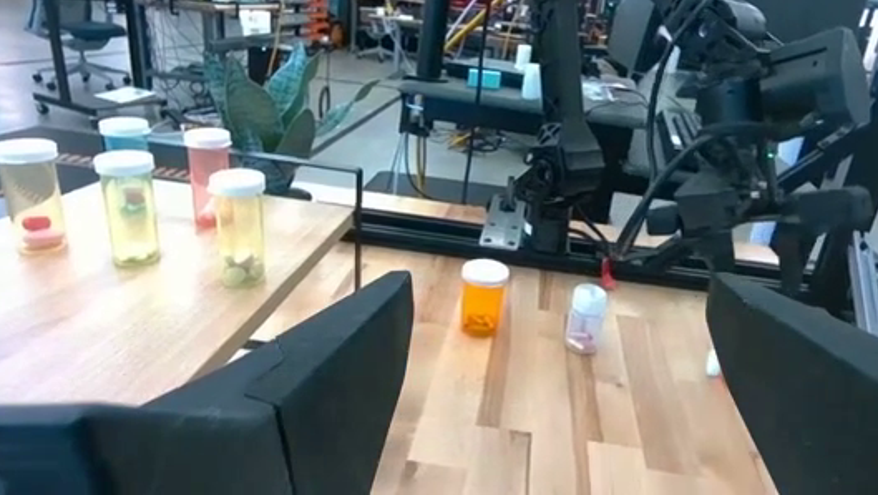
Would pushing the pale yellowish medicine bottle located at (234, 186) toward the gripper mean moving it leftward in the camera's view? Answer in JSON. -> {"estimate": "no"}
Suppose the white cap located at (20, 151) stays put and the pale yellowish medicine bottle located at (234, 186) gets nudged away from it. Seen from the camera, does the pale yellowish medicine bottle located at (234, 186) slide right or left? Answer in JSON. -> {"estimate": "right"}
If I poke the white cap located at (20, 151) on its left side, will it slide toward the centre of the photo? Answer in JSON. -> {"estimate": "yes"}
